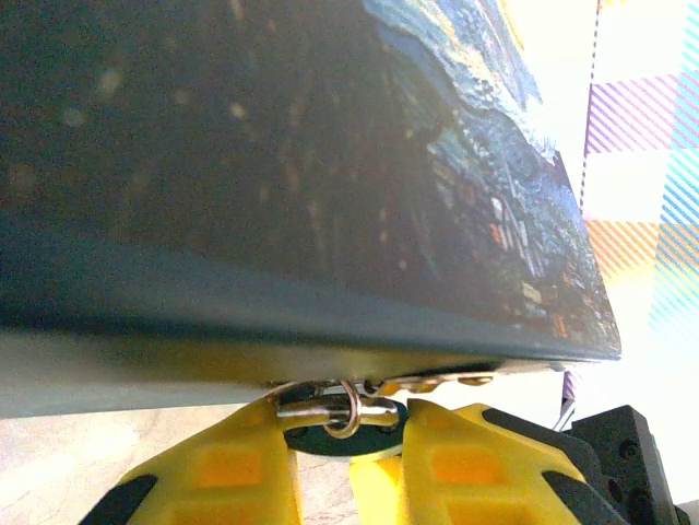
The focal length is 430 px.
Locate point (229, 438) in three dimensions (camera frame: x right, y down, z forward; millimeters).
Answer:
(-20, 30, 74)

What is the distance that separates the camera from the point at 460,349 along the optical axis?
65 mm

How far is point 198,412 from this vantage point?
15.6 centimetres

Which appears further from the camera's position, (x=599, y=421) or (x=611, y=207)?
(x=611, y=207)

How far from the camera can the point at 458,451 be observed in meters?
0.070

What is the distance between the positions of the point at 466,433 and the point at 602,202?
598 mm

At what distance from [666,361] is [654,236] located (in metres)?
0.161

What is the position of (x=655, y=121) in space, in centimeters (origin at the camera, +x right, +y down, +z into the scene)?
(38.0, -17.2, 51.5)

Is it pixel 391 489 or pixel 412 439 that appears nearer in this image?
pixel 412 439

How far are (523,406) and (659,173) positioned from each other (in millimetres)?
335

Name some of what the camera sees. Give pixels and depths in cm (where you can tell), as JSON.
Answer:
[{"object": "padlock", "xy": [315, 413], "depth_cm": 8.6}, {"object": "blue painted tin", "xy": [328, 164]}]

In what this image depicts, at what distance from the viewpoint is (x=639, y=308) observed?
555mm

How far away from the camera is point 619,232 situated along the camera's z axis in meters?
0.557

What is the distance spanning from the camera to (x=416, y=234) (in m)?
0.063

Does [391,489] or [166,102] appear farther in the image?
[391,489]

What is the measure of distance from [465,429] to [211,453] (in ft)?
0.144

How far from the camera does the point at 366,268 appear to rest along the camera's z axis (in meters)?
0.053

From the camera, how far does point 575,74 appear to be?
0.440 metres
